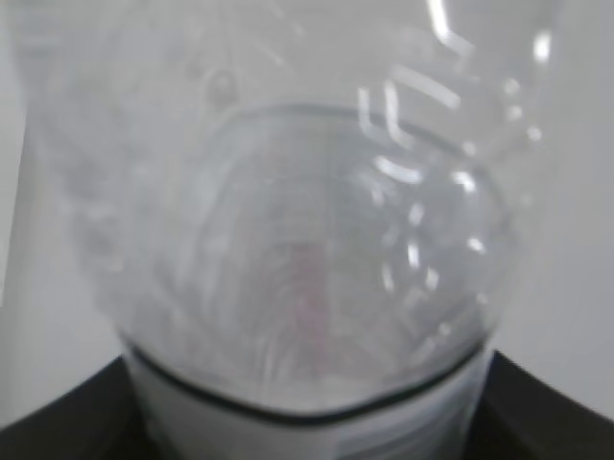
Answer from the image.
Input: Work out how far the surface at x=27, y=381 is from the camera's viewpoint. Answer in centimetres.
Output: Around 38.1 cm.
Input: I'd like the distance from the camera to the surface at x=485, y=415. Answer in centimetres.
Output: Roughly 7.0 cm.
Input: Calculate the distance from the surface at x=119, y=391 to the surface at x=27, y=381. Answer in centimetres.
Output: ~37.8 cm
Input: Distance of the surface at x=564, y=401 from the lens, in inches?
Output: I'd estimate 2.9 in.
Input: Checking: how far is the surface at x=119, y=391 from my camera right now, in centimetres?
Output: 7.5 cm from the camera.
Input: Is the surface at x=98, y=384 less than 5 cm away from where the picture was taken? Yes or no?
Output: no
